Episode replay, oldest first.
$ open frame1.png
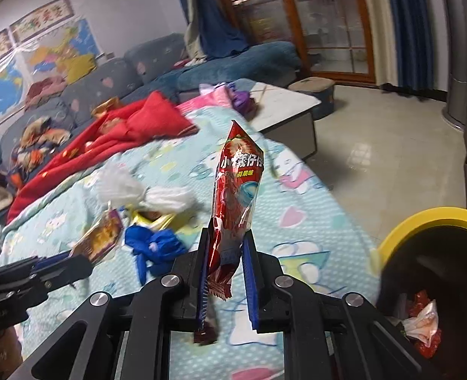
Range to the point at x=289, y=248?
8.8 inches
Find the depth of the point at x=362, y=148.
45.7 inches
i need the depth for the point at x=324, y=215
9.5 inches
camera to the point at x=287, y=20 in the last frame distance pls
75.9 inches
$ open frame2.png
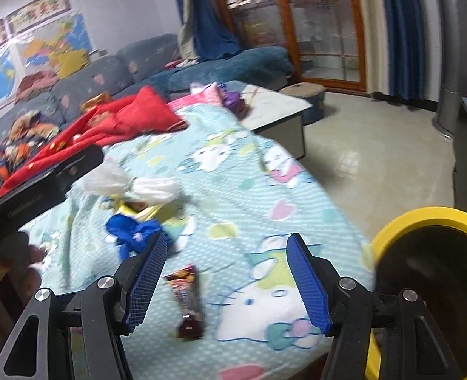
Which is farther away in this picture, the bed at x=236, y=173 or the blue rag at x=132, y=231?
The bed
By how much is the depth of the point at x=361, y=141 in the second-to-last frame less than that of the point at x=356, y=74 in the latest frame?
24.9 inches
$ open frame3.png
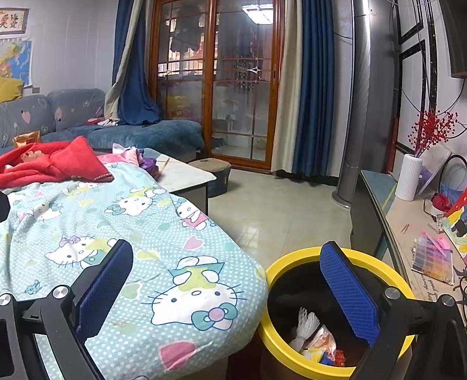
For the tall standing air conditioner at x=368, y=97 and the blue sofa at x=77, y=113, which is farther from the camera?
The blue sofa
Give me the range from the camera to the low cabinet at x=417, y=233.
22.7 inches
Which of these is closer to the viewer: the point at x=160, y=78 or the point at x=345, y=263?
The point at x=345, y=263
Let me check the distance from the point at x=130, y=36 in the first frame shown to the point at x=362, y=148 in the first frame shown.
122.0 inches
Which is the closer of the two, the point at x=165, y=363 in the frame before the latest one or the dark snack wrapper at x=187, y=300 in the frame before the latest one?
The point at x=165, y=363 in the frame before the latest one
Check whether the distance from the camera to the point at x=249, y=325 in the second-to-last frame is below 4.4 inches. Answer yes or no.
No
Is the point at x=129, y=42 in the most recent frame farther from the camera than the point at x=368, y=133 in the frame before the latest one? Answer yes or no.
Yes
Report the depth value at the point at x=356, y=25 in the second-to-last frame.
58.2 inches
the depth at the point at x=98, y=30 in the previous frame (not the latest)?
81.7 inches
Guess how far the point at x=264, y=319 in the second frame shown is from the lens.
6.5 inches
